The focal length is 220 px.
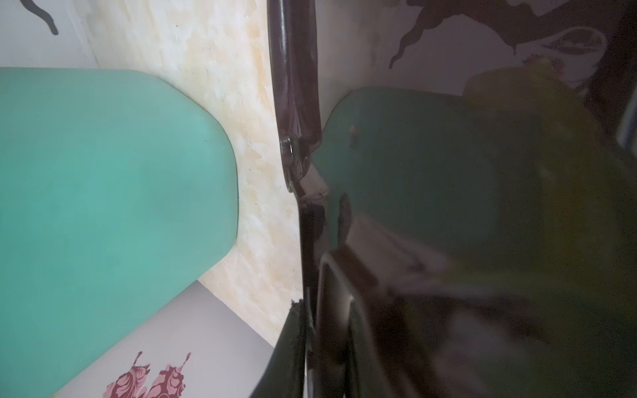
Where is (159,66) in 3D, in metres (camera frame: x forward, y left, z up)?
(0.232, 0.170, 0.122)

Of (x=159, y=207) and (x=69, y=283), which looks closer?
(x=69, y=283)

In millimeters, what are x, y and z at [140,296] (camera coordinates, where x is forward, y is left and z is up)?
(176, 145, -78)

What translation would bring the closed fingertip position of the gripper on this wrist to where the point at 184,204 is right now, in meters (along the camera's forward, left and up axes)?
(0.083, 0.109, 0.041)

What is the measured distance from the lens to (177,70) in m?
0.216

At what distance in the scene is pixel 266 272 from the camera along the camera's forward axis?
26.6cm

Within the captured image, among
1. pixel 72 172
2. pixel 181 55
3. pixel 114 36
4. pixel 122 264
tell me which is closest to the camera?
pixel 72 172

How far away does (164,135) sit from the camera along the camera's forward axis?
0.167 meters

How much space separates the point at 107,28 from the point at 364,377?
41.3cm

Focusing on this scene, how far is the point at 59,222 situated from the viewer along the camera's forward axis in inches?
4.69

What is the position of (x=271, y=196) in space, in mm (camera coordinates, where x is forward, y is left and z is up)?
(202, 45, -4)

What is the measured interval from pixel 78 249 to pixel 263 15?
169 mm

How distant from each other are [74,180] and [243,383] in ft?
1.284

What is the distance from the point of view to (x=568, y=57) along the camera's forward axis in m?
0.078

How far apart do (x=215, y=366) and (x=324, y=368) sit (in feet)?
1.481

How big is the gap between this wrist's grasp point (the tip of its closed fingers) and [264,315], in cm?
26.8

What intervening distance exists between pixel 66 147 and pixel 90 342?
5.23 inches

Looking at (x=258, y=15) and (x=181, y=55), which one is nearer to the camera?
(x=258, y=15)

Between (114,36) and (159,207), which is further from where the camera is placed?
(114,36)

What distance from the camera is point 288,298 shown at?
257 mm

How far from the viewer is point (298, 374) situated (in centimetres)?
5.7

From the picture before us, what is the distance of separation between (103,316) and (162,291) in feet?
0.141

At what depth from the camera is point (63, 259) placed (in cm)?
12.2

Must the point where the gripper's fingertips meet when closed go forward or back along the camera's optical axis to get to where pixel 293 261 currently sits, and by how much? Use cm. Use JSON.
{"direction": "forward", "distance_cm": 12.9}

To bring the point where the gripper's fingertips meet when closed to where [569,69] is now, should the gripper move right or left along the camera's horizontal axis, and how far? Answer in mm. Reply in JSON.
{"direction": "right", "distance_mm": 90}

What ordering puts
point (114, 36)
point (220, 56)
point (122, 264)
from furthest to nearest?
point (114, 36), point (220, 56), point (122, 264)

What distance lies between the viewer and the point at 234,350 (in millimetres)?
408
